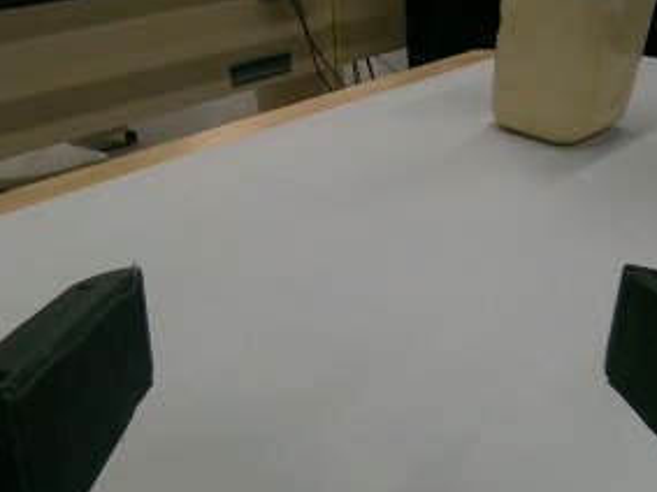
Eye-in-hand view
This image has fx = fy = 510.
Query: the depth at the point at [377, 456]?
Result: The point at [377, 456] sits about 17.6 centimetres away.
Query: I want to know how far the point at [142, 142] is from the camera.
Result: Roughly 212.0 centimetres.
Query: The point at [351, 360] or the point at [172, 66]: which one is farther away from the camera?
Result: The point at [172, 66], I'd say.
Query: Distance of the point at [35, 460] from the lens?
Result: 6.0 centimetres or so.
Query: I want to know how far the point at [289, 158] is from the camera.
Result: That's 39.7 centimetres.
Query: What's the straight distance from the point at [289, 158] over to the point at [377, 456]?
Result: Roughly 26.8 centimetres.
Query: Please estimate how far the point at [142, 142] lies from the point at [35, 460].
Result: About 223.9 centimetres, straight-line.
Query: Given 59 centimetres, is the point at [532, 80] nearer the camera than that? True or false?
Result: True
